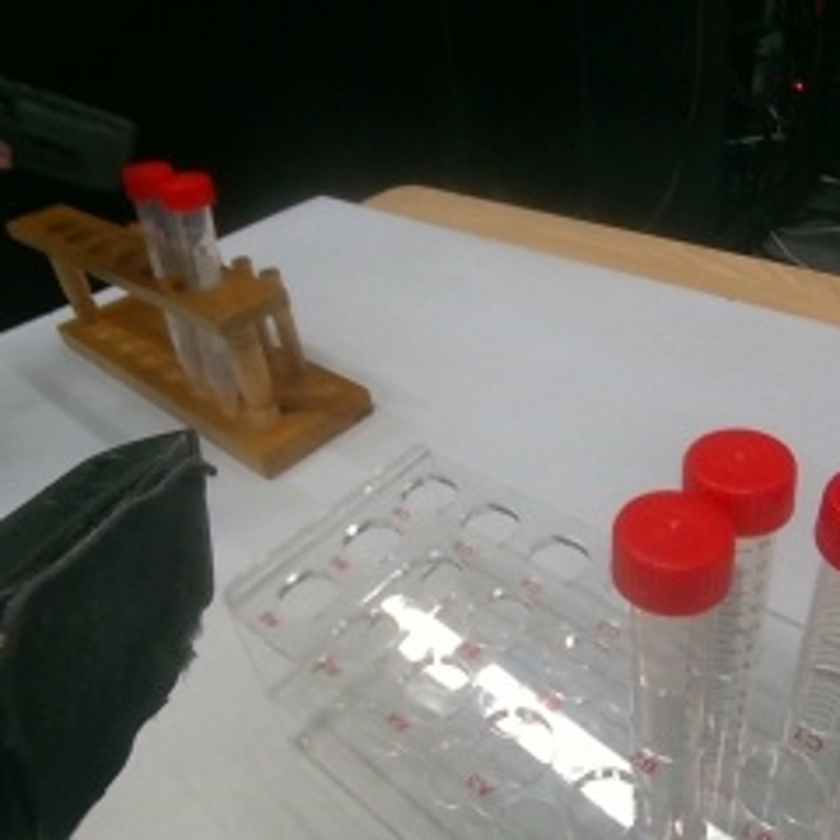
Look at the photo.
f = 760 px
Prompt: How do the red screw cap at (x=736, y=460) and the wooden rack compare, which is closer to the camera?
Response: The red screw cap.

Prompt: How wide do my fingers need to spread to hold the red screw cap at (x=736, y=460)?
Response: I'd put it at 2.1 centimetres.

